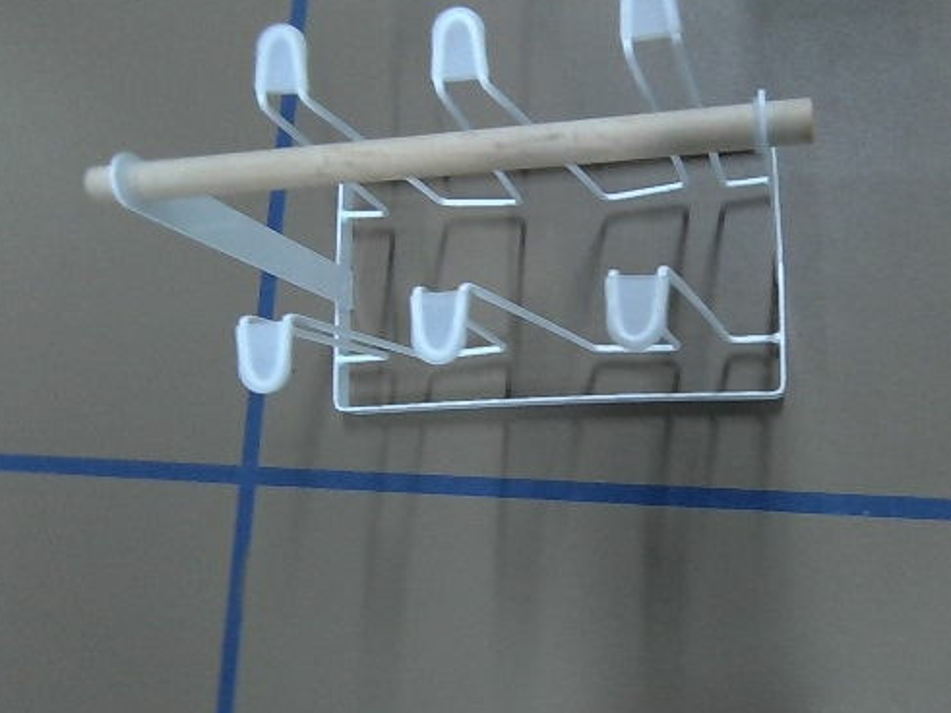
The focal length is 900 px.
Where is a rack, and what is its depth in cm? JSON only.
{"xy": [460, 322], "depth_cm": 29.8}
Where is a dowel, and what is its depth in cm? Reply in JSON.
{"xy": [721, 128], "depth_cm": 27.1}
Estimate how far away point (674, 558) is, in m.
0.429
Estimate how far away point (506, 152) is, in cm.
28.5
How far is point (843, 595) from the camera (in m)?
0.413
